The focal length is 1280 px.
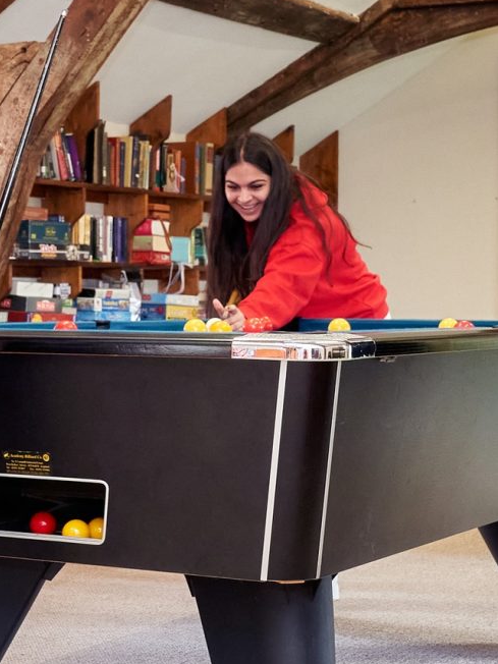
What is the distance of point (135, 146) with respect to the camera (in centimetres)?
760

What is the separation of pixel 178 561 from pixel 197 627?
163 cm

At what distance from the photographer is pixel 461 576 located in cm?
443

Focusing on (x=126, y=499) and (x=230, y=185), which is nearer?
(x=126, y=499)

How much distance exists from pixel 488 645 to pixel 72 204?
178 inches

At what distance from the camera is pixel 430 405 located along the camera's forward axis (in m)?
2.28

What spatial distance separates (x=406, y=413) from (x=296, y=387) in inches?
12.5

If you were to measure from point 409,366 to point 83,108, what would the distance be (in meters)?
5.41

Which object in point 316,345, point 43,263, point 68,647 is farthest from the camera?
point 43,263

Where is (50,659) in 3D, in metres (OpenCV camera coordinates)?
(-0.51, 0.84, 3.27)

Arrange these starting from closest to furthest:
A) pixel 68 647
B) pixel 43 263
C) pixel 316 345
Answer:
pixel 316 345, pixel 68 647, pixel 43 263

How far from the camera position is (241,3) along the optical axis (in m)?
7.14

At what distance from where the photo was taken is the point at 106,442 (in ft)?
6.92

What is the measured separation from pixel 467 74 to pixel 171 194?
2.32 m

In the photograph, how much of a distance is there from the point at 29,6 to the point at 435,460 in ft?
15.2

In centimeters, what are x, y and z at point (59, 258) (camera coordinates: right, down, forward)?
(-106, -41, 715)

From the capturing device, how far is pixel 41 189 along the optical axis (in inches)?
290

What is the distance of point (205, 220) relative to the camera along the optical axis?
8621 millimetres

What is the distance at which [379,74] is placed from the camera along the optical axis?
8.75m

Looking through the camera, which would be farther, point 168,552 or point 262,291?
point 262,291

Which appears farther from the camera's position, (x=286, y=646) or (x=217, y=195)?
(x=217, y=195)

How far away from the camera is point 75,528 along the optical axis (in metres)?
2.19

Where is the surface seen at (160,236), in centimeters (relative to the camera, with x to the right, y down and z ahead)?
(-54, -58, 778)
